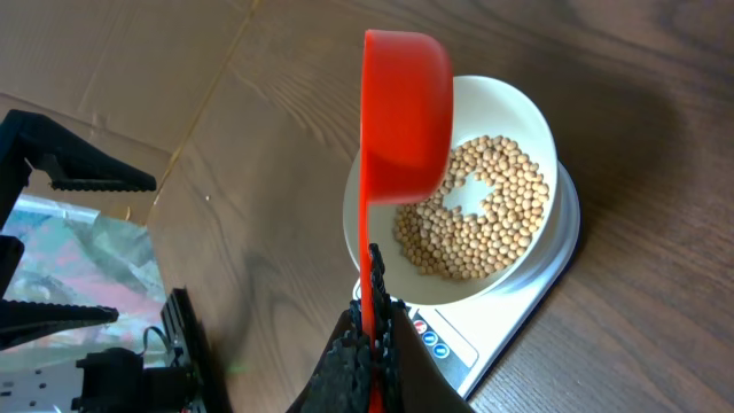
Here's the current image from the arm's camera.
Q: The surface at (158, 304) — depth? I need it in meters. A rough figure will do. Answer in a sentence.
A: The surface at (158, 304) has a depth from the camera of 1.11 m.
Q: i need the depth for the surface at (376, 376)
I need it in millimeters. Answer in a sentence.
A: The range from the camera to the surface at (376, 376) is 68 mm.
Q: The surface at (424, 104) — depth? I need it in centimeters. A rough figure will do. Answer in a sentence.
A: In camera coordinates, the surface at (424, 104) has a depth of 11 cm.
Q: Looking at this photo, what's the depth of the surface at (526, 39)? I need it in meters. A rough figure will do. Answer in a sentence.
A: The surface at (526, 39) has a depth from the camera of 0.36 m.
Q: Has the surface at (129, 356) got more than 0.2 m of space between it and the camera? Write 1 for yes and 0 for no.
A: 1
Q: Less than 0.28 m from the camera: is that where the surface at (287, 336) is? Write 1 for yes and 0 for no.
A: 0
